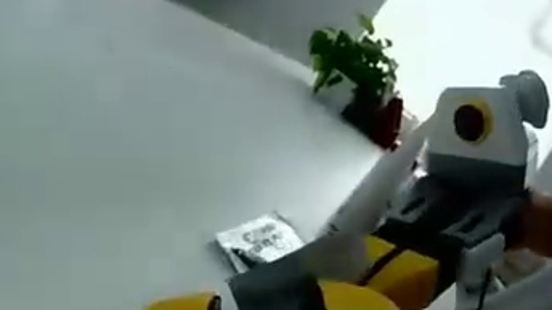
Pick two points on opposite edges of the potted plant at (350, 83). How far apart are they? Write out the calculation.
Real span ≈ 29.7 cm
Endpoints: (313, 89), (396, 76)
Span in the image = √((396 − 313)² + (89 − 76)²) = 84 px
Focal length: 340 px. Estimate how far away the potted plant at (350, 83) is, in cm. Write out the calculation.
Distance = focal length × real span / span in the image = 340 × 29.7 / 84 = 120.2 cm
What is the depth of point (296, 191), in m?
0.424
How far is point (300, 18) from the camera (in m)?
2.858
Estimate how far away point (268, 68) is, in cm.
115.1
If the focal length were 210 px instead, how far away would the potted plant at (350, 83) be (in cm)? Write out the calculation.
Distance = focal length × real span / span in the image = 210 × 29.7 / 84 = 74.2 cm
